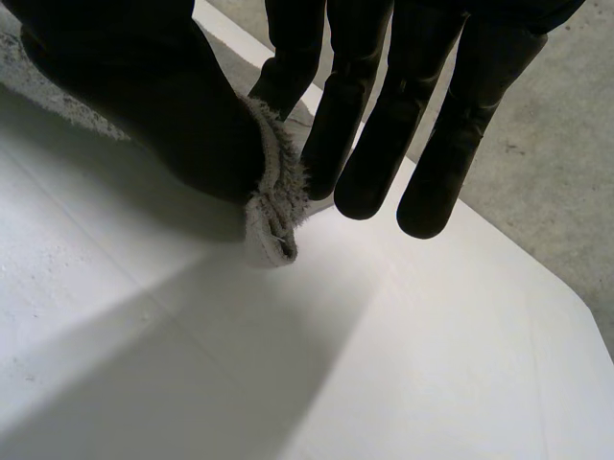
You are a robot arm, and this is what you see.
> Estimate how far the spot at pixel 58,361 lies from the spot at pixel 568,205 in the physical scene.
about 65.3 cm
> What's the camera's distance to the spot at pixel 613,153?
about 52.1 cm
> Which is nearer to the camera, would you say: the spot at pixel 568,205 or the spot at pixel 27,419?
the spot at pixel 27,419
